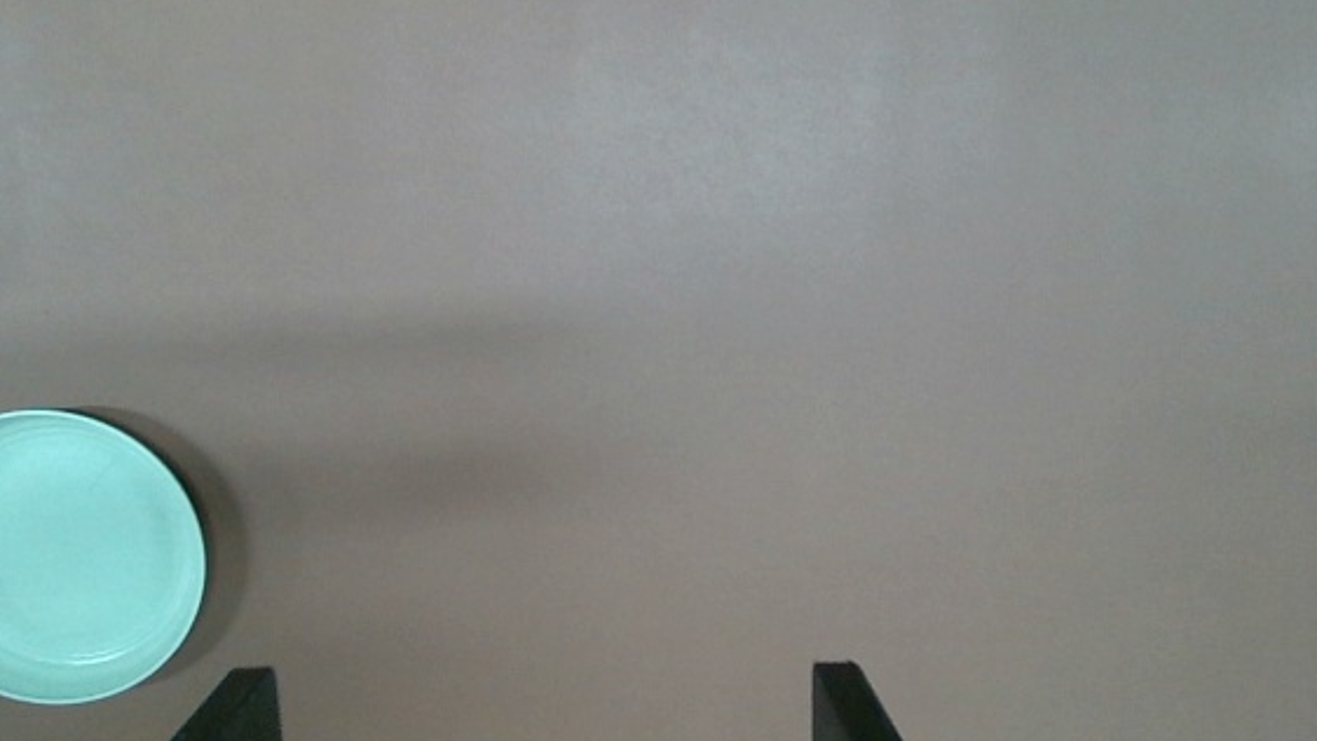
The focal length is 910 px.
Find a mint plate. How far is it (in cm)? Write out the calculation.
Pixel: (48, 554)
Edge pixels: (49, 409), (49, 704)
Span in the image = 704 − 409 = 295 px
Actual span ≈ 20.0 cm
Distance = focal length × actual span / span in the image = 910 × 20.0 / 295 = 61.7 cm
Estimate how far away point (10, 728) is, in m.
0.621
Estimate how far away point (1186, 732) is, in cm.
64.7
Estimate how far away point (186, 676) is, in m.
0.620
